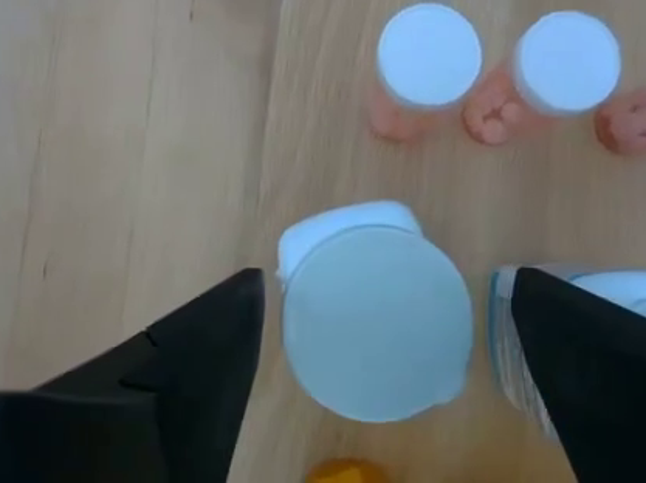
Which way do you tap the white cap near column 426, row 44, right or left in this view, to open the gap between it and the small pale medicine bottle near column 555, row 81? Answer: left
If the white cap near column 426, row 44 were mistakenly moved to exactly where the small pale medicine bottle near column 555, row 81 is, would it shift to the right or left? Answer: right
